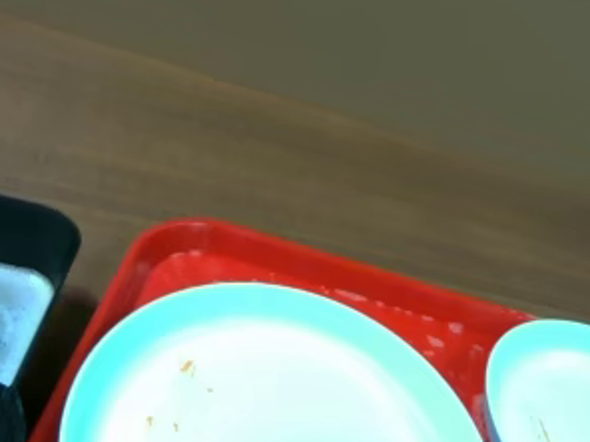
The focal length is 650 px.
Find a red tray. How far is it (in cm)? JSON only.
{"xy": [192, 253], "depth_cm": 37.4}
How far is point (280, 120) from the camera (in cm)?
56.2
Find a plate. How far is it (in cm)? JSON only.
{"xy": [268, 427], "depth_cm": 29.0}
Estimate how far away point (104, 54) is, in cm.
55.2
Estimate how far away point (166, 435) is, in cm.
27.0
